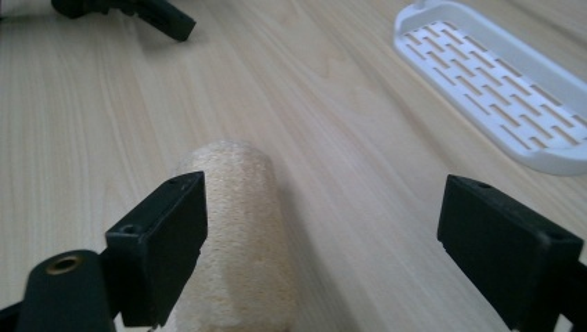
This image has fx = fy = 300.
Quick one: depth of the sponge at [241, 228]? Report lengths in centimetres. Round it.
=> Approx. 12 centimetres
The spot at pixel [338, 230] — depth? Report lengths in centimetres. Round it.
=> Approx. 16 centimetres
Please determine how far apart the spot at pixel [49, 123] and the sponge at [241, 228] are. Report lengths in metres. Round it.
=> Approx. 0.20 metres
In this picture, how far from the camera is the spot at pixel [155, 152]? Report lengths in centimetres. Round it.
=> Approx. 20 centimetres
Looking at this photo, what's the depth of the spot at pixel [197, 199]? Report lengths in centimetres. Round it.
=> Approx. 8 centimetres
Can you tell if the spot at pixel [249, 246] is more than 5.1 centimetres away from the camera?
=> Yes
